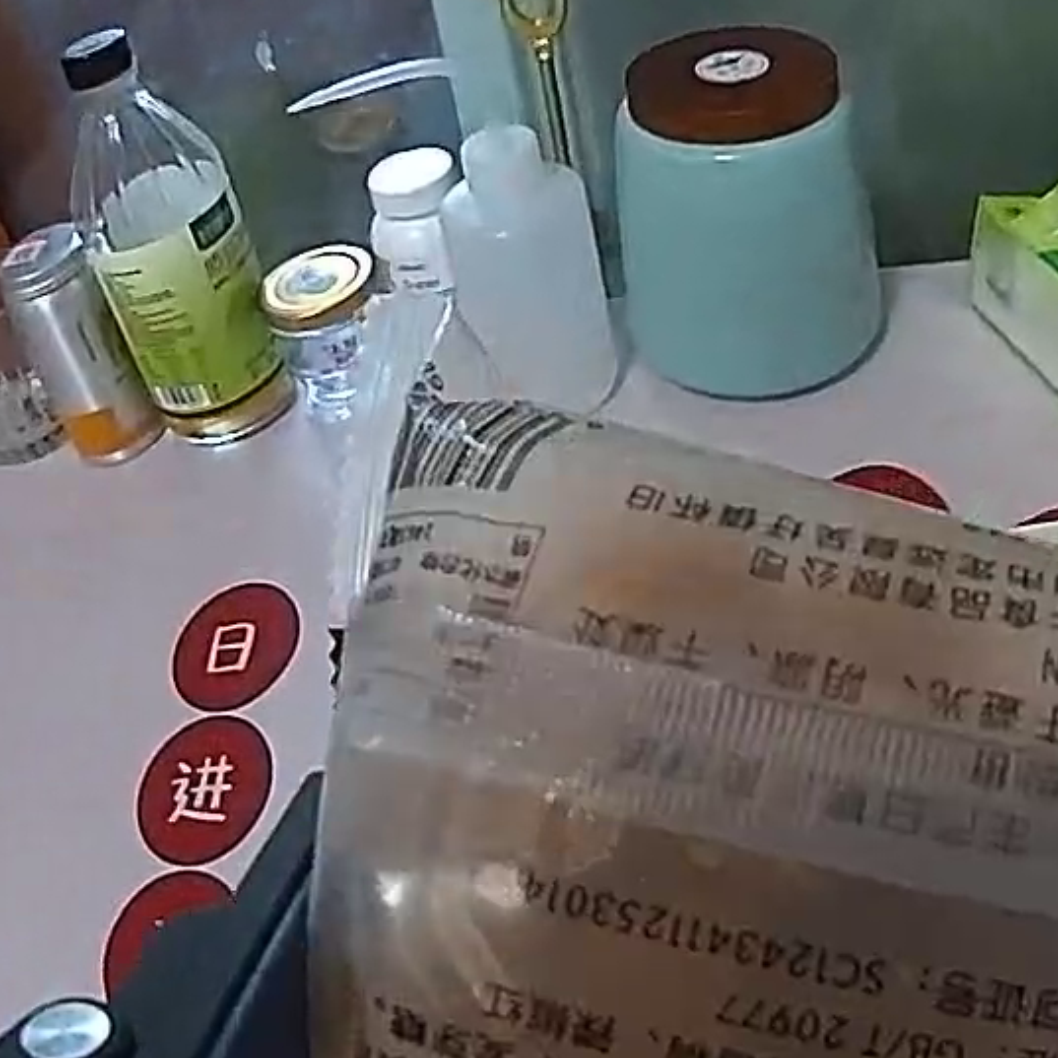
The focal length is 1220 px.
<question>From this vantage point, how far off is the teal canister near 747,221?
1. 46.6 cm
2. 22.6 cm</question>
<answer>1</answer>
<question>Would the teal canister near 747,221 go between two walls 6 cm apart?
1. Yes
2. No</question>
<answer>2</answer>
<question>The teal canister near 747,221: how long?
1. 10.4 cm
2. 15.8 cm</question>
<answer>2</answer>
